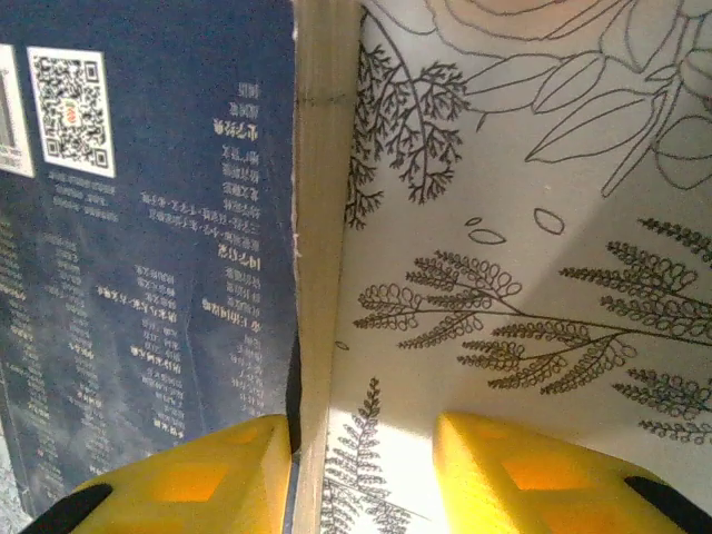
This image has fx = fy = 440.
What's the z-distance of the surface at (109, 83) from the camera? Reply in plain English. Close to 86 mm.
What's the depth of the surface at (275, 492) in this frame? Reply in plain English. About 79 mm.
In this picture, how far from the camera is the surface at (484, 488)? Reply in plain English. It's roughly 64 mm from the lens.
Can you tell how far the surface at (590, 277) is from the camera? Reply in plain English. The camera is 70 mm from the surface at (590, 277).
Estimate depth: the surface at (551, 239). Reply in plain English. Roughly 71 mm from the viewpoint.
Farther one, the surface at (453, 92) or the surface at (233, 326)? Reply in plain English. the surface at (233, 326)
